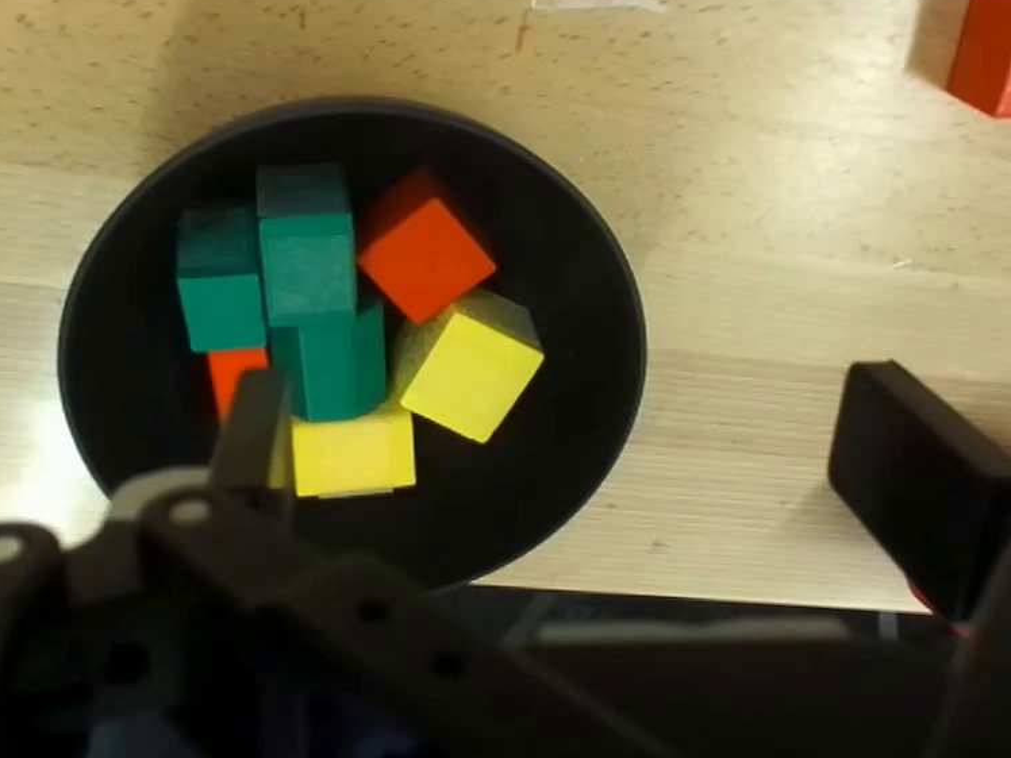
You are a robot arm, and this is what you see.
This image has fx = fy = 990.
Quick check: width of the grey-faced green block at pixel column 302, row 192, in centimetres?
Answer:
2.6
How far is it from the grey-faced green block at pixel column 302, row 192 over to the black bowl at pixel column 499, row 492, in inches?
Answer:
4.7
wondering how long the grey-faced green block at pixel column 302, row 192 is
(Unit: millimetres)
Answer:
48
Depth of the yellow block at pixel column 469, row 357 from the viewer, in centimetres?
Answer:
30.6
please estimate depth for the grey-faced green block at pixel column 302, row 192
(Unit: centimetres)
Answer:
29.7
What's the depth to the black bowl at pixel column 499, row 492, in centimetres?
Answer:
33.6
